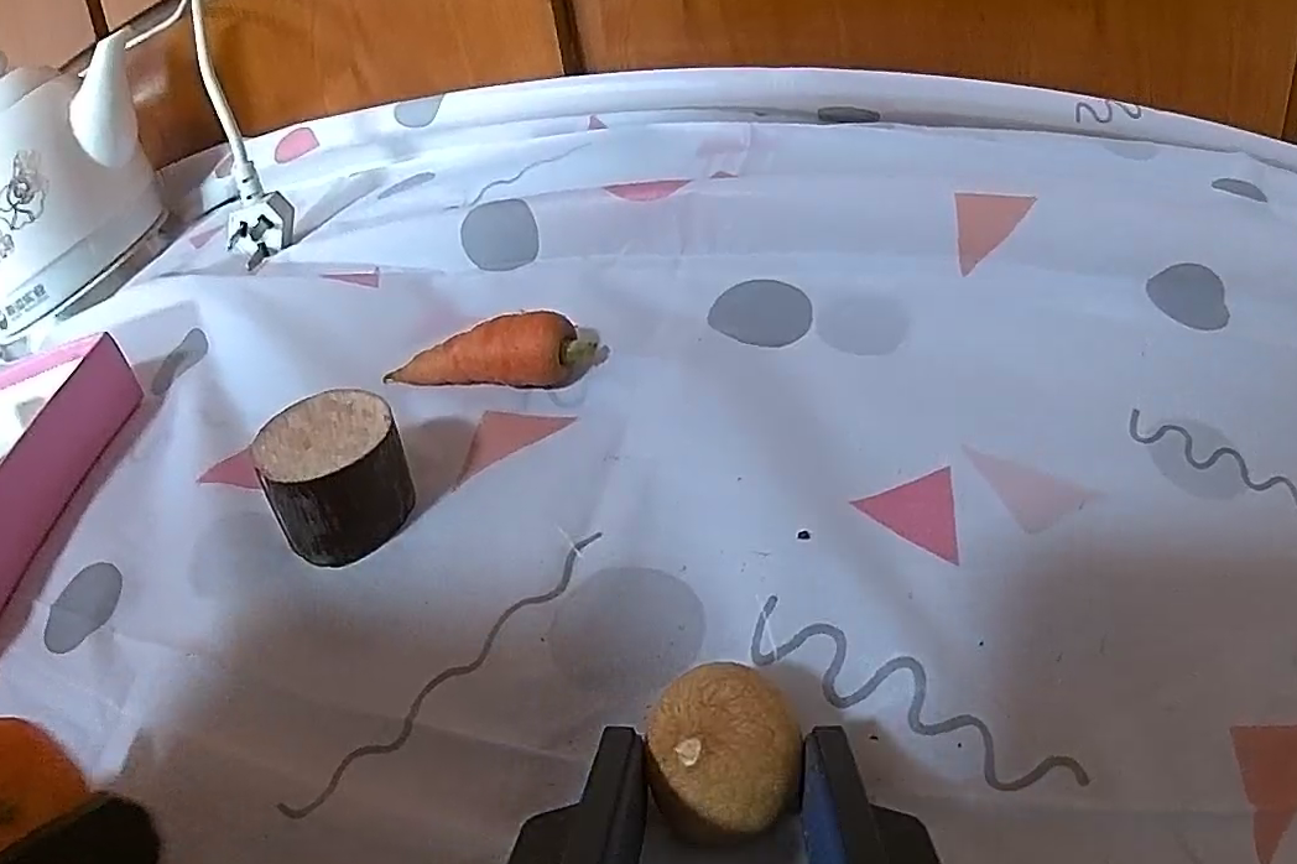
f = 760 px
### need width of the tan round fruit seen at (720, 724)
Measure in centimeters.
2.3

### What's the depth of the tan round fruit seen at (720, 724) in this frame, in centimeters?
11.5

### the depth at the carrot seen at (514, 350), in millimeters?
194

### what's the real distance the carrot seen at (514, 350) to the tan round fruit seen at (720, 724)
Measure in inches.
4.9

